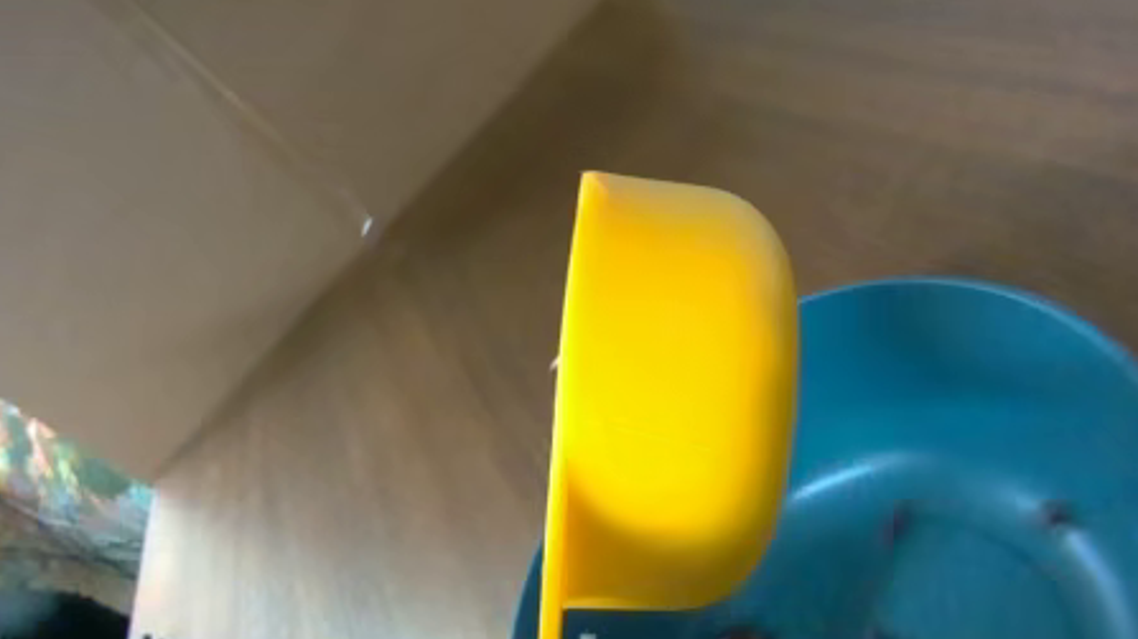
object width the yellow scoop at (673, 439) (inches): 1.1
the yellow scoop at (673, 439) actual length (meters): 0.054
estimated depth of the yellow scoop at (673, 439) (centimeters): 9.6
